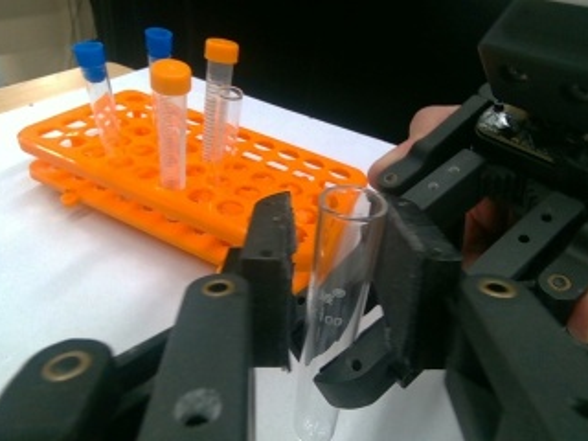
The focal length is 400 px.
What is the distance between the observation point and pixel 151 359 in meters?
0.070

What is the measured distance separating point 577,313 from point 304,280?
0.155 metres

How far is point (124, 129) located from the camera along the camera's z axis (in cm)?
31.8

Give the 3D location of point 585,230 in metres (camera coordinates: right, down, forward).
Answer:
(0.077, 0.003, 0.105)

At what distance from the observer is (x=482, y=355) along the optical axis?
61 millimetres

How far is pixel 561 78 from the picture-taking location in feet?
0.330

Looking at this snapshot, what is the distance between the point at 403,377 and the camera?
109mm

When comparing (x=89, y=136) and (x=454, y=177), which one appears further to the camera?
(x=89, y=136)

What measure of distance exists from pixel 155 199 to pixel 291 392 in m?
0.145

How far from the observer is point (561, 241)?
11.2 cm

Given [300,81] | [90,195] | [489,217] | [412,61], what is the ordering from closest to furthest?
[489,217]
[90,195]
[412,61]
[300,81]

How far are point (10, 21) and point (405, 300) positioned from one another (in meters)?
1.832

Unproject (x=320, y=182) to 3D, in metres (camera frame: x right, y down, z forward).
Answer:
(0.020, -0.028, 0.300)

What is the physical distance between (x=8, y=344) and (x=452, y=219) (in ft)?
0.764

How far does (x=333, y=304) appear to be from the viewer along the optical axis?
0.298 feet

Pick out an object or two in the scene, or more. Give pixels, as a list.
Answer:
- clear glass tube [342, 267]

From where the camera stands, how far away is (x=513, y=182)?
132 mm

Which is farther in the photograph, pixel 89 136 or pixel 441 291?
pixel 89 136
